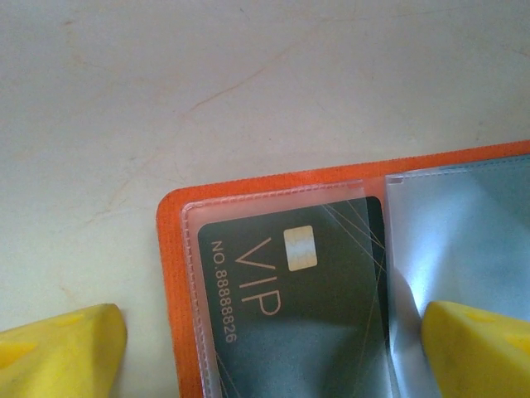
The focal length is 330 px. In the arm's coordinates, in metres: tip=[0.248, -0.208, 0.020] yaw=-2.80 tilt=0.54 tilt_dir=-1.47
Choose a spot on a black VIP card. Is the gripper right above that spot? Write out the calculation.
Black VIP card: pixel (290, 281)
Where the gripper would land: (270, 319)
Gap right in the image ≈ 0.004 m
Gap up in the image ≈ 0.012 m
Image right, in the arm's axes = (cos(yaw), sin(yaw)) = (cos(-2.80), sin(-2.80)) = (-0.942, -0.335)
Image up, in the arm's axes = (-sin(yaw), cos(yaw)) = (0.335, -0.942)
Move = gap right × image right + gap up × image up = 0.004 × (-0.942, -0.335) + 0.012 × (0.335, -0.942) = (0.000, -0.013) m
Goal = tip + move = (0.248, -0.208) + (0.000, -0.013) = (0.248, -0.221) m
Length of the move = √(0.000² + (-0.013)²) = 0.013 m
Lined up (within 0.02 m)? 0.013 < 0.02, so yes
